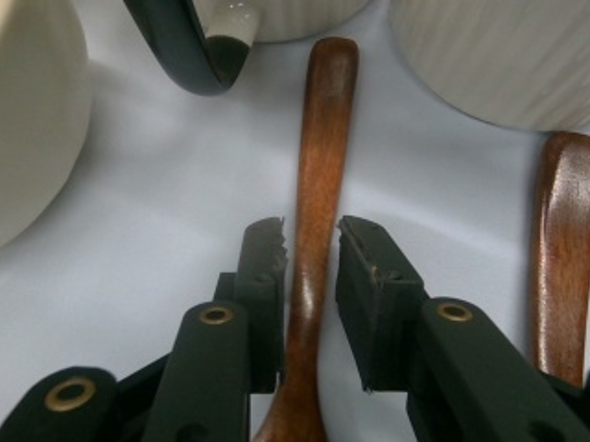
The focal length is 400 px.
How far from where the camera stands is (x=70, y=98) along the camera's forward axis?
94mm

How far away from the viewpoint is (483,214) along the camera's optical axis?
12.0 centimetres

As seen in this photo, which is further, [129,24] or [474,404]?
[129,24]

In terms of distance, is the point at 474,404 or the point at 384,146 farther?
the point at 384,146

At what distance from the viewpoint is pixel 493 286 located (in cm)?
11.5

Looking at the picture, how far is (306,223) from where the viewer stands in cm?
11.6

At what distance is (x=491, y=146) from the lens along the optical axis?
125 mm

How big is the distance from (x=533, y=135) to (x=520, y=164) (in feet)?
0.035

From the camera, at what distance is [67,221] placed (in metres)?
0.121

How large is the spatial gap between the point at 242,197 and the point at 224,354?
0.232 ft

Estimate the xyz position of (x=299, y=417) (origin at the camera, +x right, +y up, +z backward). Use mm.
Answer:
(1, -43, -87)

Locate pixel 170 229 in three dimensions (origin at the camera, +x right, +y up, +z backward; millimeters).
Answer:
(-38, -3, -120)

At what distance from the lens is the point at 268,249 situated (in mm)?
84

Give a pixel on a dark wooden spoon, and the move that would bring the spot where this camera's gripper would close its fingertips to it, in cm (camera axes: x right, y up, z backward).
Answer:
(323, 139), offset (0.5, 3.1, -0.9)

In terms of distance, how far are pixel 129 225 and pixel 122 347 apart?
36mm

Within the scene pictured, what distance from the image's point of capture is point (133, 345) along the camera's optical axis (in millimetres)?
112

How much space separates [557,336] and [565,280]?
1.5cm

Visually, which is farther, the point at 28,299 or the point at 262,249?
the point at 28,299
